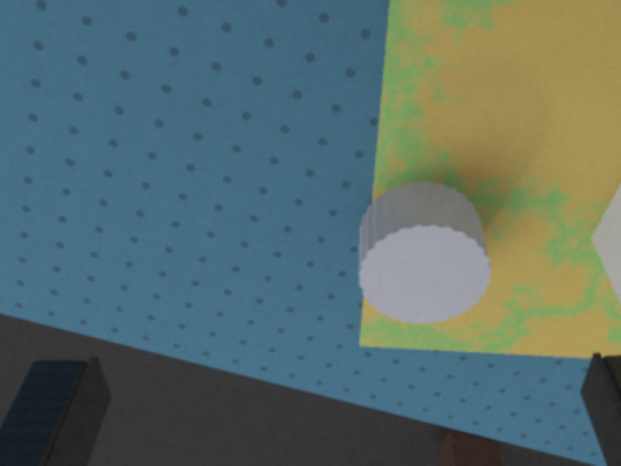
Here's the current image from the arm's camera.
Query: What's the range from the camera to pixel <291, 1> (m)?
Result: 0.167 meters
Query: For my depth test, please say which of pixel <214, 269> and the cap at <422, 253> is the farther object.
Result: pixel <214, 269>
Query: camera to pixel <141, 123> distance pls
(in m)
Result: 0.192 meters
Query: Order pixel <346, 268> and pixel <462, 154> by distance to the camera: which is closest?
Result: pixel <462, 154>
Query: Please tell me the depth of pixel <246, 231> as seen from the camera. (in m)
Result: 0.214 meters
